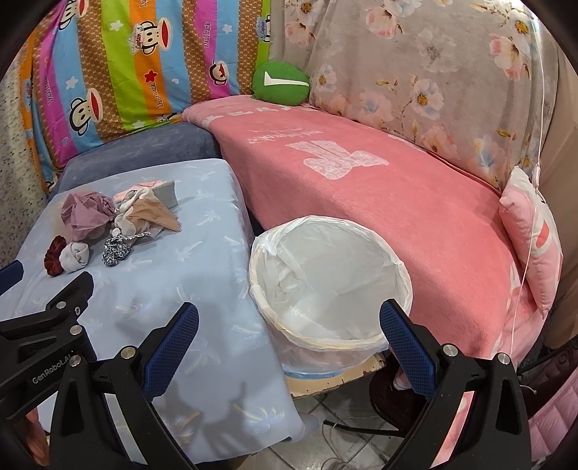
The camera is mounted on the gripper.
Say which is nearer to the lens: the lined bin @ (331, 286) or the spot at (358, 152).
The lined bin @ (331, 286)
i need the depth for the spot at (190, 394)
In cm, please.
~18.6 centimetres
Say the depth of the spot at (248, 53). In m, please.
~0.930 metres
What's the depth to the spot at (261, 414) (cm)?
~18.4 centimetres
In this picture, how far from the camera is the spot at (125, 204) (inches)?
~12.1 inches
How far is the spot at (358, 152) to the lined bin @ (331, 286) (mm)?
~413 millimetres
